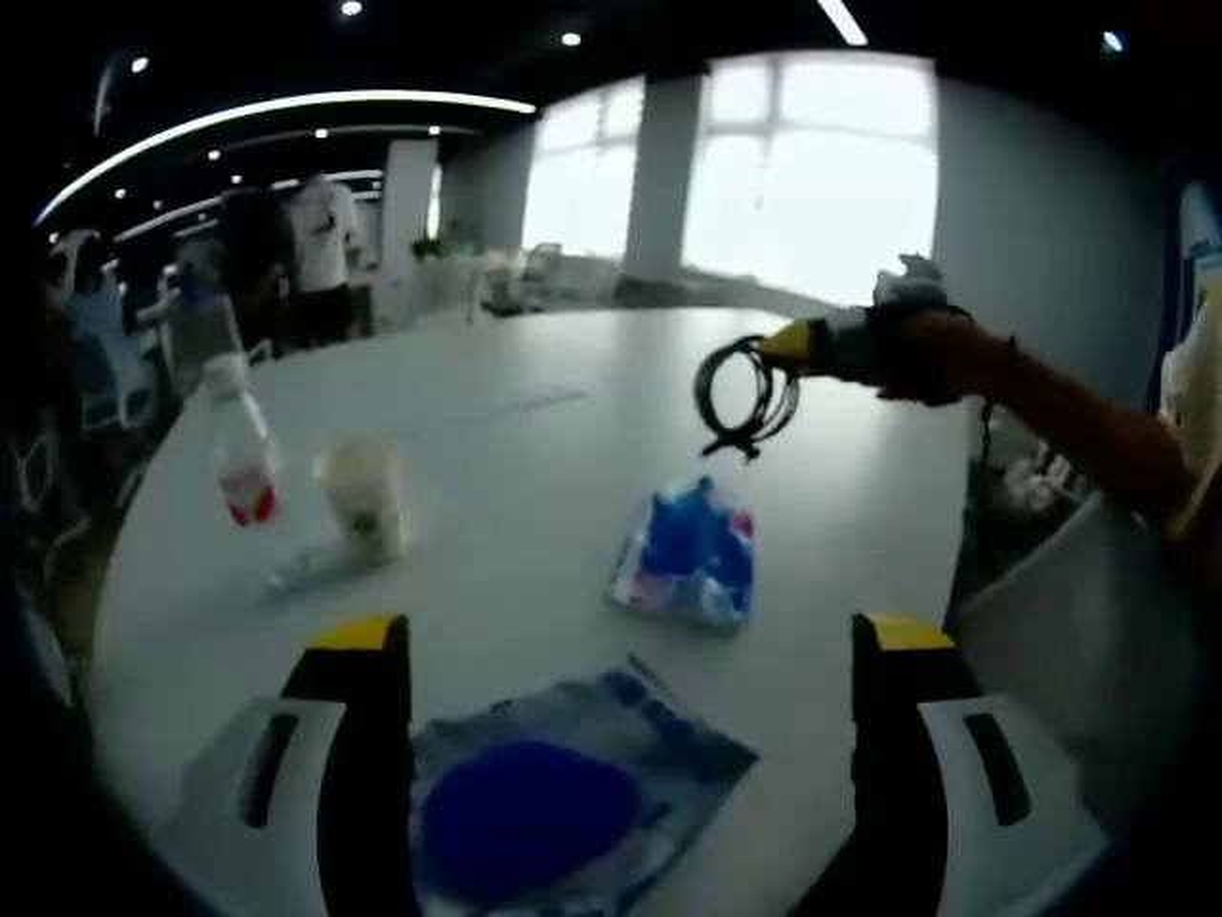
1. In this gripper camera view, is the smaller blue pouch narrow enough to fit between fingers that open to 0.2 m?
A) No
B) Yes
B
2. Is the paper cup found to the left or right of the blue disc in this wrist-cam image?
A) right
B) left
B
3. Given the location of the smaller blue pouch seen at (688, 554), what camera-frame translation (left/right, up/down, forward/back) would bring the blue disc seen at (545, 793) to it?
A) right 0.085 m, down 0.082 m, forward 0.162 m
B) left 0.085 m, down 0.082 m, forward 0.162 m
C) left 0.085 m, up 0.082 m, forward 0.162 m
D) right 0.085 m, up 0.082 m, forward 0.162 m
D
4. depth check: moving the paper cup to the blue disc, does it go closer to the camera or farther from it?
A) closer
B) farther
A
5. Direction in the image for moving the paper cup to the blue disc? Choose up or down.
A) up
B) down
B
